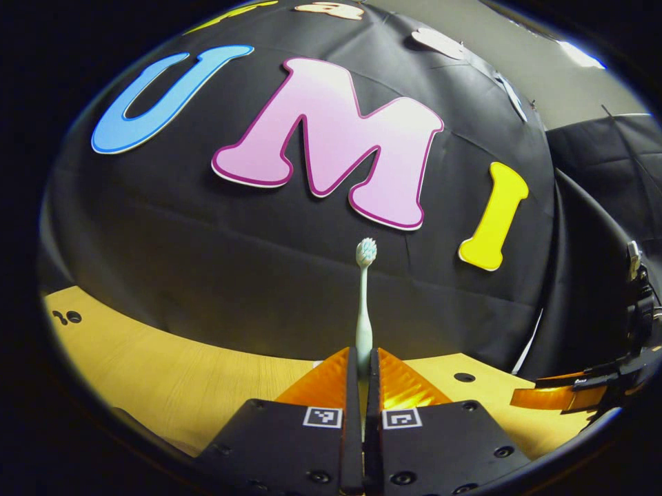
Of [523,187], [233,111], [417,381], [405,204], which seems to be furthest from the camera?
[523,187]

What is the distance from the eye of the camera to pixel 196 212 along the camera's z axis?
0.886ft

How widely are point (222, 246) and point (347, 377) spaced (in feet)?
0.880

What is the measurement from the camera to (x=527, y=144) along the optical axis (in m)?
0.450

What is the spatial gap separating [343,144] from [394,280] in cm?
28.1

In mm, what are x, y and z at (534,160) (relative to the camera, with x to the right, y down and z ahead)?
(700, -372, 471)

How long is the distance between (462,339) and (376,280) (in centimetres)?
32.2

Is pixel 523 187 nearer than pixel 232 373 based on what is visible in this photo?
No

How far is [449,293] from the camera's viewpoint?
1.337 ft

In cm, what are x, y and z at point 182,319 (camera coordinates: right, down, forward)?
(-26.0, 13.2, 29.5)

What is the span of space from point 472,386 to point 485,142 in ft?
2.118

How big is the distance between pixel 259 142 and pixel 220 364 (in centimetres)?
39.0

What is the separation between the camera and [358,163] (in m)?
0.324

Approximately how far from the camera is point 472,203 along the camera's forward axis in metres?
0.402

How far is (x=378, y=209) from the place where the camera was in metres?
0.346

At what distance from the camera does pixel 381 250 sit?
1.201 ft

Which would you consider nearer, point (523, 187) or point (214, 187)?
point (214, 187)

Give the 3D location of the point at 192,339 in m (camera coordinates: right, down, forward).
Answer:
(-0.264, 0.185, 0.317)

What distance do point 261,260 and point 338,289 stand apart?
0.135 meters

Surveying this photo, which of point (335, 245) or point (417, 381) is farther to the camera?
point (335, 245)

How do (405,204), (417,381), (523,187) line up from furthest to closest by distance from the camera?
(523,187), (405,204), (417,381)

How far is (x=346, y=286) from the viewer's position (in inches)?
14.12

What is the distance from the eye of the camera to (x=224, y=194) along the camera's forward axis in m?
0.277
